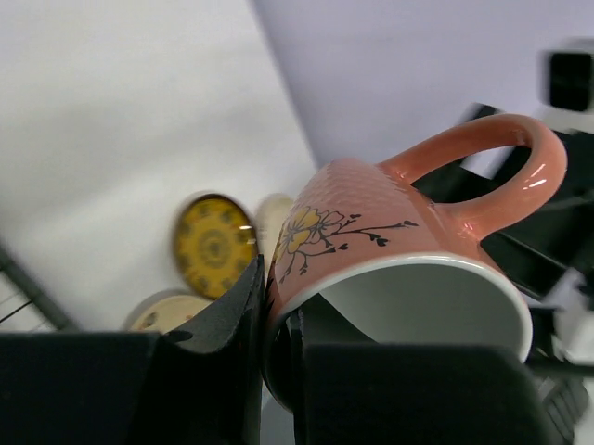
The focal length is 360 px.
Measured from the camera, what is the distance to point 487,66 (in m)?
0.592

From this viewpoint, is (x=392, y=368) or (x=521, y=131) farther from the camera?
(x=521, y=131)

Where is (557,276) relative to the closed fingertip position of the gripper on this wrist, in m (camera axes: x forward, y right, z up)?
(0.061, 0.159, -0.013)

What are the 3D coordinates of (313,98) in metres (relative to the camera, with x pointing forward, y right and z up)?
(0.757, 0.037, 0.264)

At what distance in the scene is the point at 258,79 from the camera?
0.662 metres

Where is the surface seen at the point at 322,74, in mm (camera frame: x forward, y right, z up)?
(725, 54, 302)

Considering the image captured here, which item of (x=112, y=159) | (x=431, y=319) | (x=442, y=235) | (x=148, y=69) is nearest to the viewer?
(x=442, y=235)

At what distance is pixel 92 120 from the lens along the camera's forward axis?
15.90 inches

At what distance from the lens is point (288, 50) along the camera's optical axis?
73.4 centimetres

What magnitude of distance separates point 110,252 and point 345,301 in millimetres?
329

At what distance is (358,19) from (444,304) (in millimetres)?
654

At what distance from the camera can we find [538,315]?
0.487 meters

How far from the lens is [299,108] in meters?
0.781

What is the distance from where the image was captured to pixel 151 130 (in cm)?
46.4

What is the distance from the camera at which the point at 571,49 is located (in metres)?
0.241

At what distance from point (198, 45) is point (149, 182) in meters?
0.246

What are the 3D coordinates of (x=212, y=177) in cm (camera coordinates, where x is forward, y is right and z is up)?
(53.4, -12.3, 7.0)

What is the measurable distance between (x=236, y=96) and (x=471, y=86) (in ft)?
1.318

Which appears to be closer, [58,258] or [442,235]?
[442,235]

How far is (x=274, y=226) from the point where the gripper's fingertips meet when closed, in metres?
0.475

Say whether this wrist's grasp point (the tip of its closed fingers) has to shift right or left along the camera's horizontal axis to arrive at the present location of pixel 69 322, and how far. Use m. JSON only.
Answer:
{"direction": "left", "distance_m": 0.217}

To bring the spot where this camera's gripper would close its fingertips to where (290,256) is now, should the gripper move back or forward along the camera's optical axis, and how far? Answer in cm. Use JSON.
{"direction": "back", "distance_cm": 3.9}

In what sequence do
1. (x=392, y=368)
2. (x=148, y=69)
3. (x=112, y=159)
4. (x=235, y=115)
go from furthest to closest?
(x=235, y=115) > (x=148, y=69) > (x=112, y=159) > (x=392, y=368)

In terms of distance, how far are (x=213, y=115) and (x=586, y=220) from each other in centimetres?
48.5

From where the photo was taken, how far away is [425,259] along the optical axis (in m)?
0.088

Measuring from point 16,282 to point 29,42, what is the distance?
242mm

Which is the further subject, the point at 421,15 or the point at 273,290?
the point at 421,15
